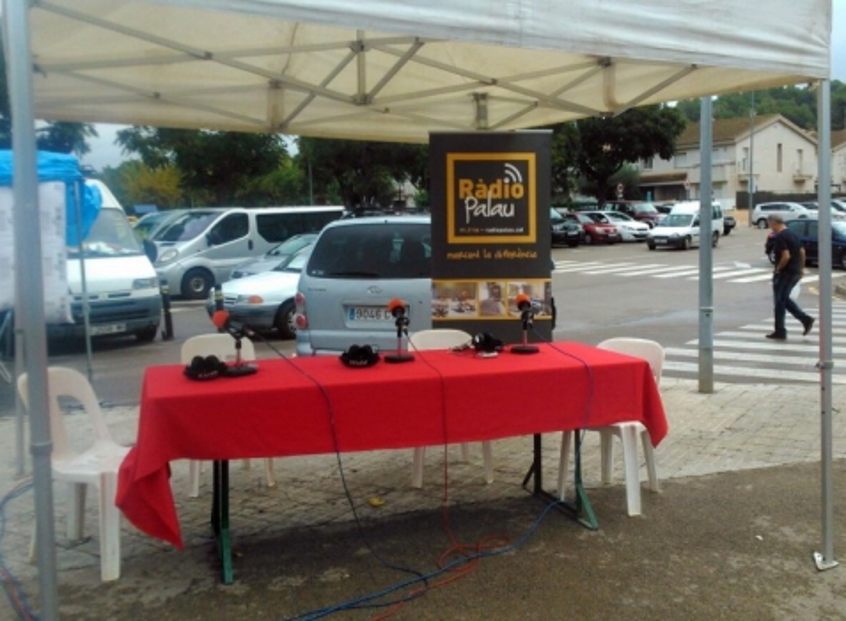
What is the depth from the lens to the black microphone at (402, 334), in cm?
494.9
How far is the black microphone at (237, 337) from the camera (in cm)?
445.7
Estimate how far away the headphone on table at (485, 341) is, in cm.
505.5
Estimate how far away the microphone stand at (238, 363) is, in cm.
445.3
